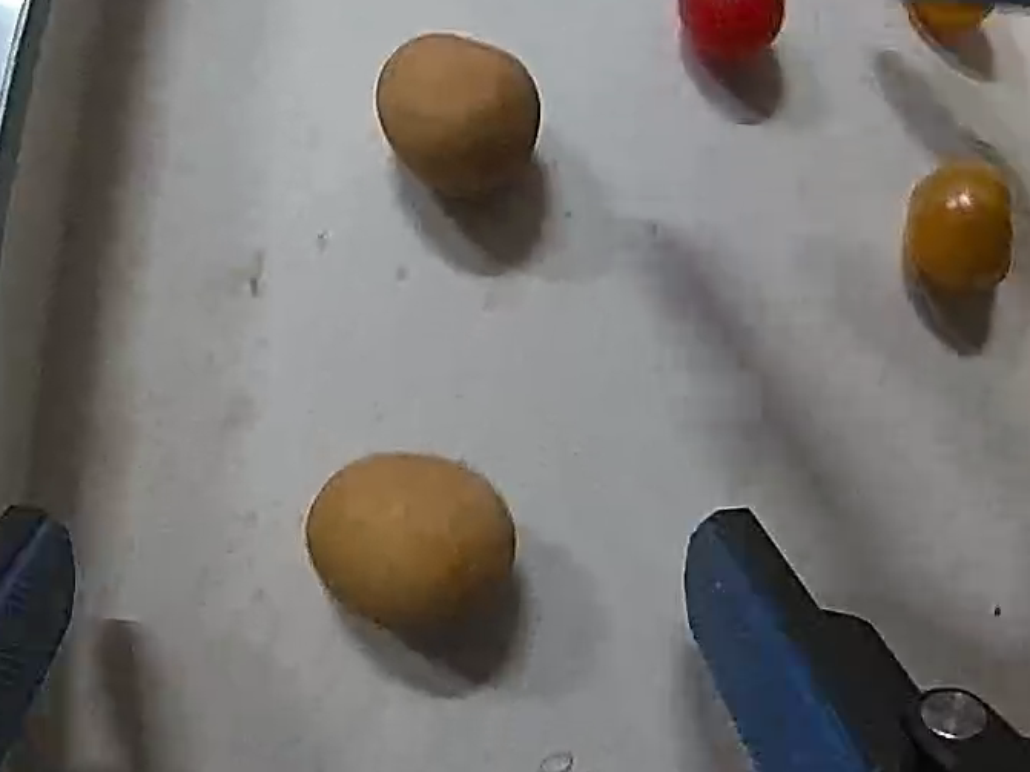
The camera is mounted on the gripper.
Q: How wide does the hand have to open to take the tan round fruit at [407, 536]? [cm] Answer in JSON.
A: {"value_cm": 2.7}
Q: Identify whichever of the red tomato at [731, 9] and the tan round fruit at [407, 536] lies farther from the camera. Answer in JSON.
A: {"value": "red tomato"}
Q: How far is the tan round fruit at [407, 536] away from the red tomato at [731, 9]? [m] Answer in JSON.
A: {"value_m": 0.103}
